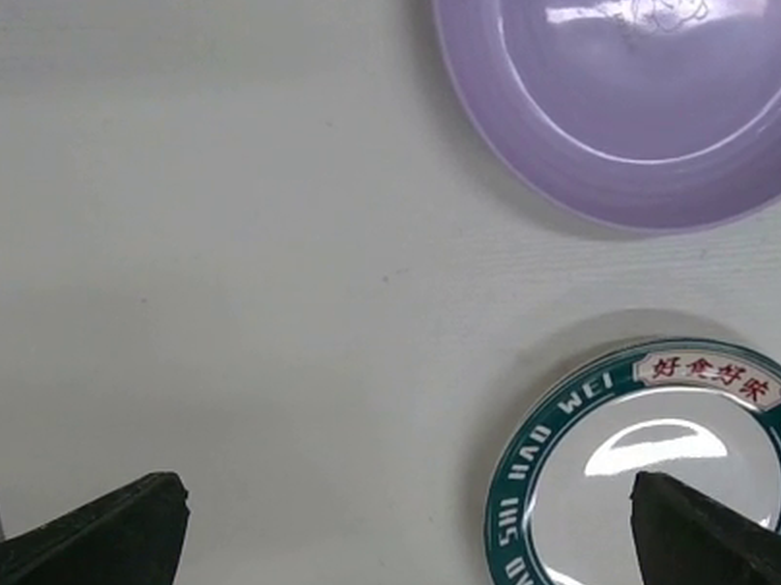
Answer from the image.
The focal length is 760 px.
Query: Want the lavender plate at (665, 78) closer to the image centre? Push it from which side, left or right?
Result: Right.
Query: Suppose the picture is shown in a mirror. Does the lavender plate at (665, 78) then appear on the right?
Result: No.
